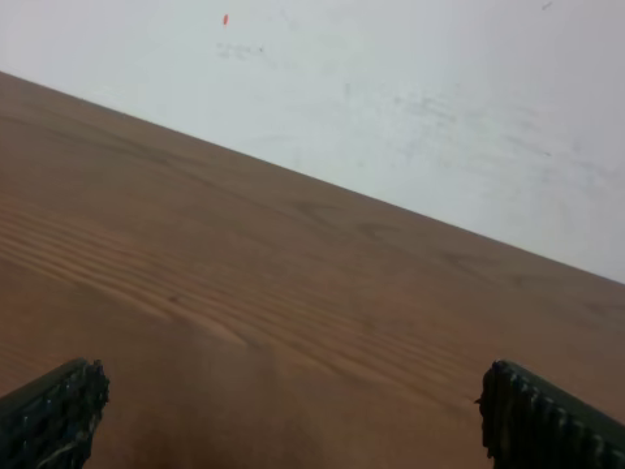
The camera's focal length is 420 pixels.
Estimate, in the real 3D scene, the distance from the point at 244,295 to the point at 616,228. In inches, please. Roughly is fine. roughly 22 in
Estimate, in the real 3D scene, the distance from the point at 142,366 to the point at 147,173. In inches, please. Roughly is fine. roughly 11 in
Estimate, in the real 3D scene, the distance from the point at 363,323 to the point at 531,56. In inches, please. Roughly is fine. roughly 15 in
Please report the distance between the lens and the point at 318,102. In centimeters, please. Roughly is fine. The camera is 57 cm from the point at 318,102.
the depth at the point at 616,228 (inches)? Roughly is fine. 24 in.
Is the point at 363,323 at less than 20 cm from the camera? No.
